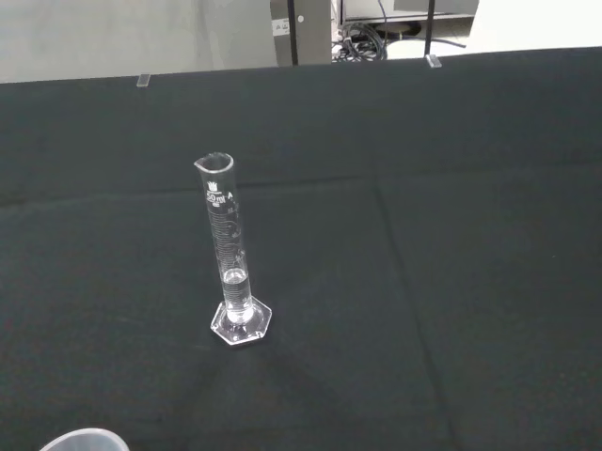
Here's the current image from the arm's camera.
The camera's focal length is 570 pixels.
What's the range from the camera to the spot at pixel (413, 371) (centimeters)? 53.2 cm
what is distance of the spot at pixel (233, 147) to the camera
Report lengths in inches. 32.3 in
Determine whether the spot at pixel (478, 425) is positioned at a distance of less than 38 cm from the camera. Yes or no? no
